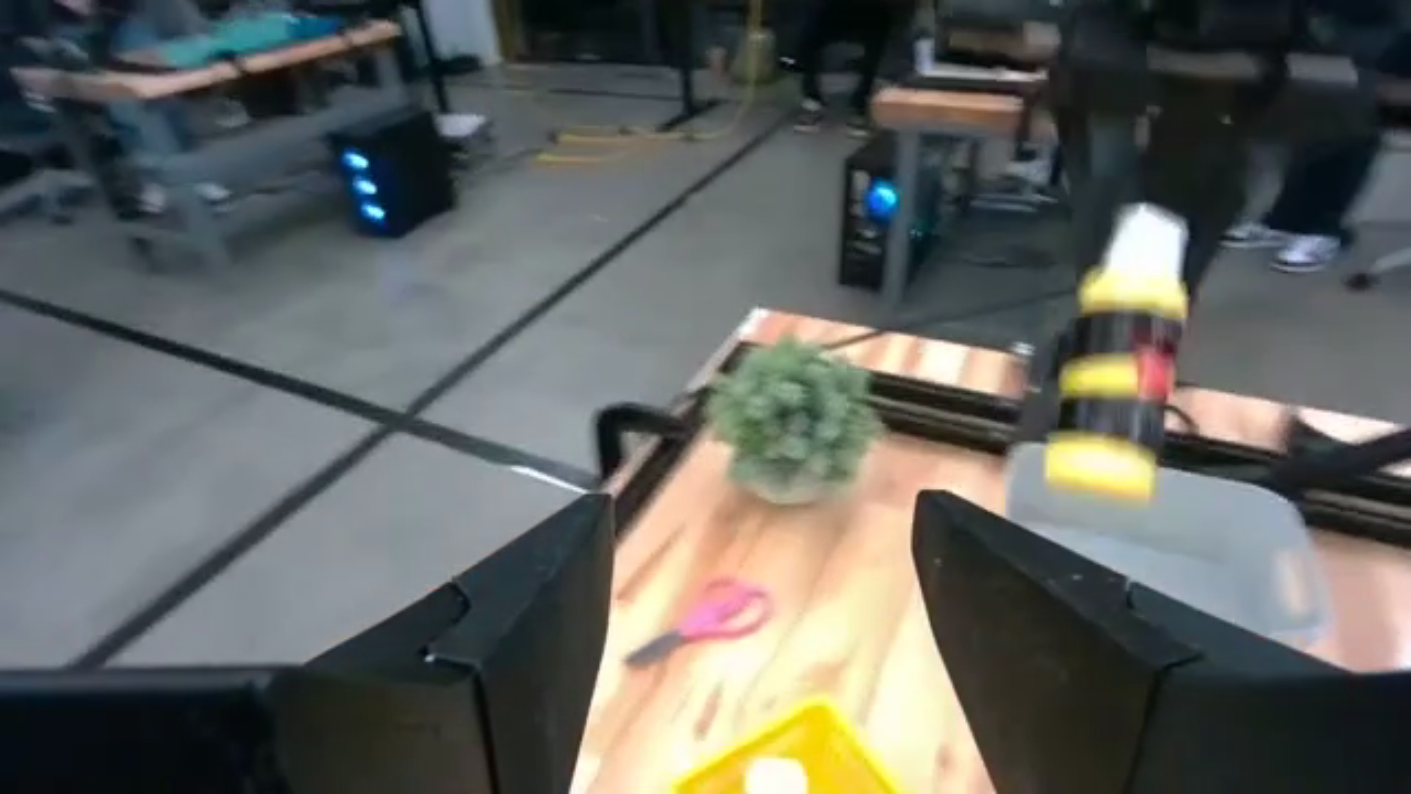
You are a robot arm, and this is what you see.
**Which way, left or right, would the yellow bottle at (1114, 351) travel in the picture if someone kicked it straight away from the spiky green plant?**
right

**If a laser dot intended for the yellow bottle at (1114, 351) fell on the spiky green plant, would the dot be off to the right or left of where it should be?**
left

